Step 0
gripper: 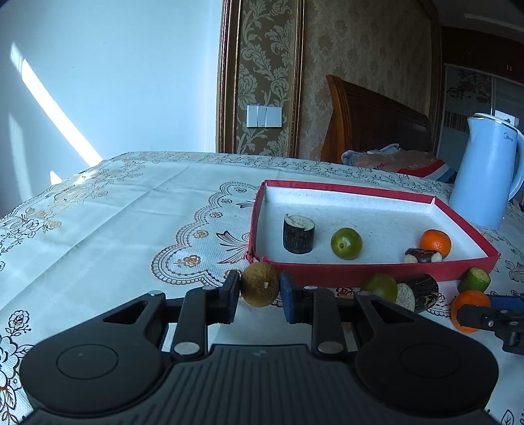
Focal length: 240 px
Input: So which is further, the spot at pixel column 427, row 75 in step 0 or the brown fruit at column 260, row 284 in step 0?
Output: the spot at pixel column 427, row 75 in step 0
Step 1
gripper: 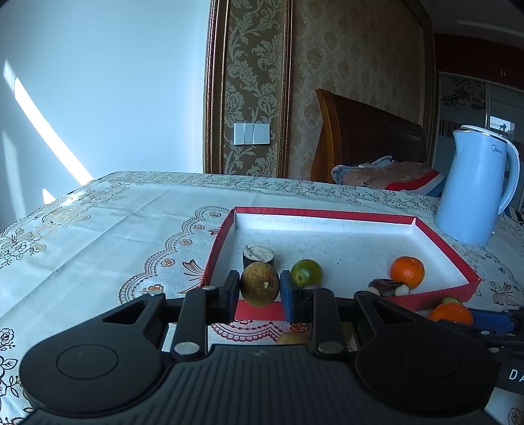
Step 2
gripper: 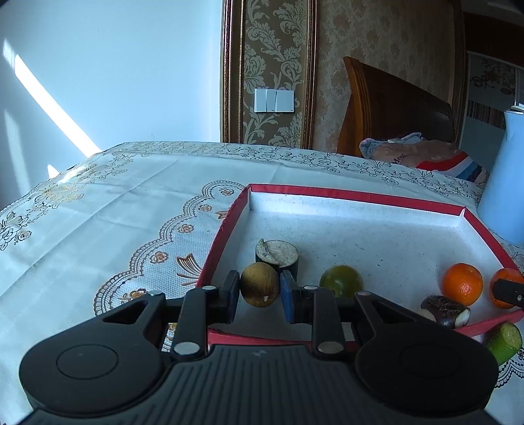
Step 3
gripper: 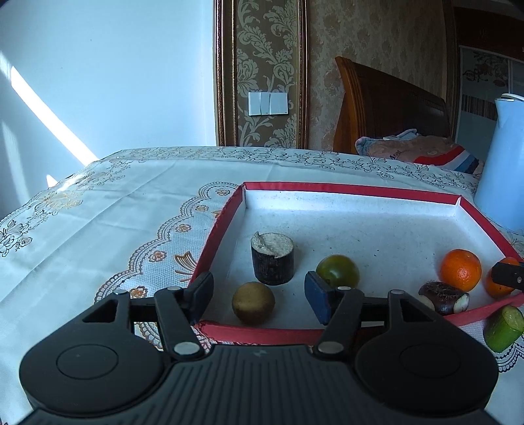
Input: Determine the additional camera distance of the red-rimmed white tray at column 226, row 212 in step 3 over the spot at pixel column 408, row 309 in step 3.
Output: 15.8 centimeters
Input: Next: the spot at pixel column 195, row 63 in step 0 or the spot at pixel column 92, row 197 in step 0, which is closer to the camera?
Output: the spot at pixel column 92, row 197 in step 0
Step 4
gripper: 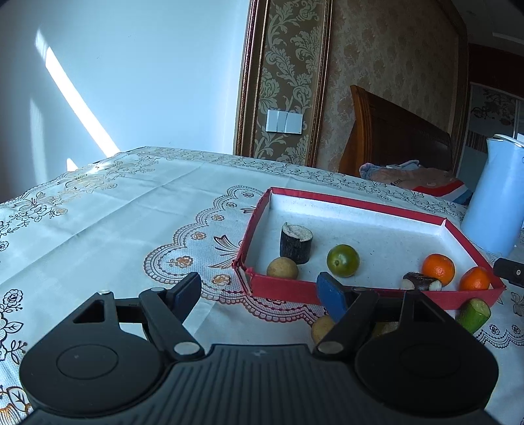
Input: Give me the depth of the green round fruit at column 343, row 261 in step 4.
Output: 22.8 centimeters
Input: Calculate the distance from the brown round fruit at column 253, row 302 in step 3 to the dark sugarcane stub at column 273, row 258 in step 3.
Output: 4.0 centimeters
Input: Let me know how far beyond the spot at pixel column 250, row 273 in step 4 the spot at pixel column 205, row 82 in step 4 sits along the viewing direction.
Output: 59.4 centimeters
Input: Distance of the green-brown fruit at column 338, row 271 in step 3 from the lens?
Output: 16.7 centimeters
